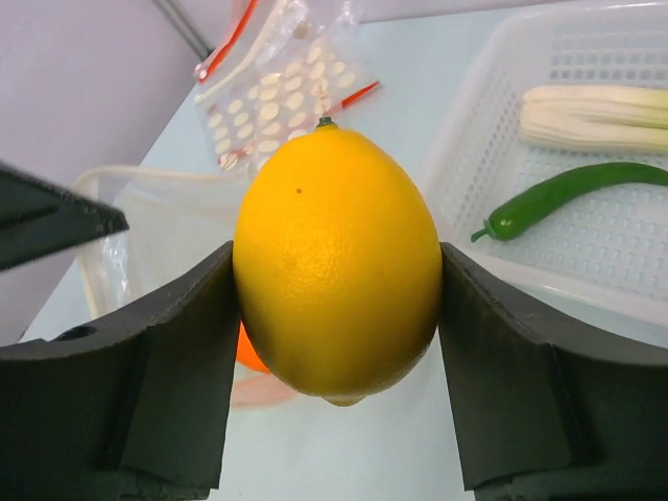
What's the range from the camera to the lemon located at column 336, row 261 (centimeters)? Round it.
10 centimeters

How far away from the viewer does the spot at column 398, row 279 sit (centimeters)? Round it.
10 centimeters

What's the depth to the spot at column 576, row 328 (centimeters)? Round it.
7 centimeters

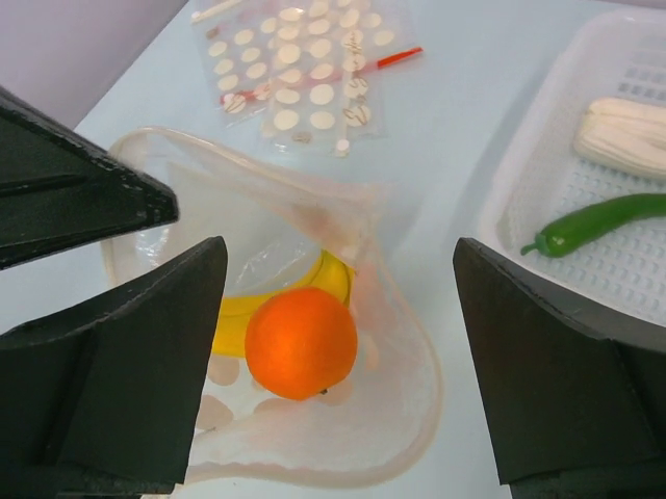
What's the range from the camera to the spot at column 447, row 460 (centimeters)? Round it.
32 centimeters

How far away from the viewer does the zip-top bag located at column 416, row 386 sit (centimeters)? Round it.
35 centimeters

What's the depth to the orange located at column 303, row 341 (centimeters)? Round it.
25 centimeters

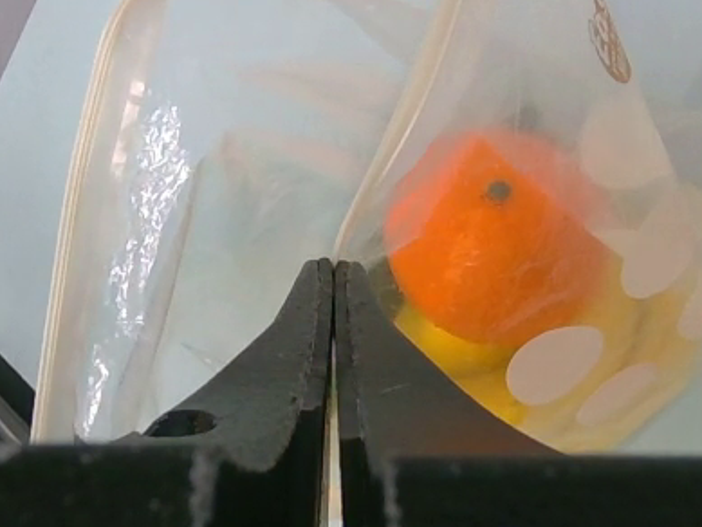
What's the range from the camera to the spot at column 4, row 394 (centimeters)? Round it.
54 centimeters

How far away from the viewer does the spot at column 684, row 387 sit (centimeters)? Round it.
29 centimeters

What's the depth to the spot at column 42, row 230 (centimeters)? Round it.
55 centimeters

